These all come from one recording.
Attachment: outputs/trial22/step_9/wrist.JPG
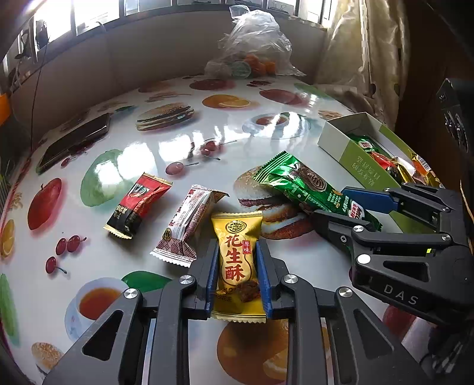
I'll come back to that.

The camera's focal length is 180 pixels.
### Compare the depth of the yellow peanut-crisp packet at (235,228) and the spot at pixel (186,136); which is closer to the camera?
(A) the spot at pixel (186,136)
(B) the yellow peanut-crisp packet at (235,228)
(B)

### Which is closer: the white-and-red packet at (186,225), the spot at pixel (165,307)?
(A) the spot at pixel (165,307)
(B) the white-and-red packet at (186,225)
(A)

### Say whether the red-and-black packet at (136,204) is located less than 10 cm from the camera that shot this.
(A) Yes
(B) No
(B)

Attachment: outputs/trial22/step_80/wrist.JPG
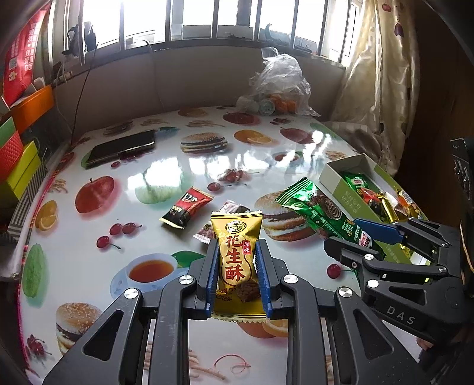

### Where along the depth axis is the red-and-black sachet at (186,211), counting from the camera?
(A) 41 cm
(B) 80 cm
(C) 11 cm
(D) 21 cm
(D)

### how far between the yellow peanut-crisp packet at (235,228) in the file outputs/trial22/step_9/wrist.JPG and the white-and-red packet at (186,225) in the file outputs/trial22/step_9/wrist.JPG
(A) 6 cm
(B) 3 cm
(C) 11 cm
(B)

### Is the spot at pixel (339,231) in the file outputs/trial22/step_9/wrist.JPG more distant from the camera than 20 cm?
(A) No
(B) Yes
(A)

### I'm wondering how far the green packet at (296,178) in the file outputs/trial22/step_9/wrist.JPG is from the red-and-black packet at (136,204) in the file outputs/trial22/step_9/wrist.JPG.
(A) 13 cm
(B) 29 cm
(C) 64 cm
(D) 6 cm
(A)

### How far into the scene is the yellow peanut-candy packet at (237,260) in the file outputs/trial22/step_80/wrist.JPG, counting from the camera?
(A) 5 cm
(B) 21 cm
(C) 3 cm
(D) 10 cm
(D)

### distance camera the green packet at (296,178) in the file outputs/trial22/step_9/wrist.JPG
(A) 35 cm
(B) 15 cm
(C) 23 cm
(B)

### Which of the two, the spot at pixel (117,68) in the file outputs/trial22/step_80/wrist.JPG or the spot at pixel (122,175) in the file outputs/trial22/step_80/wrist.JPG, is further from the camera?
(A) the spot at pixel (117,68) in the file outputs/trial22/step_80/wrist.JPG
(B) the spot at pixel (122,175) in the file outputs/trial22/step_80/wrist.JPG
(A)

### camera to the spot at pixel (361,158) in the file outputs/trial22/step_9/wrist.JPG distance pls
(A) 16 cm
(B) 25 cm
(A)

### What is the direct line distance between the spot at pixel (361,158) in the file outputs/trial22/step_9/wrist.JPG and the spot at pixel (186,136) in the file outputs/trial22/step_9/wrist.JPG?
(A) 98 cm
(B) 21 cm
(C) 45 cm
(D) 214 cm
(B)

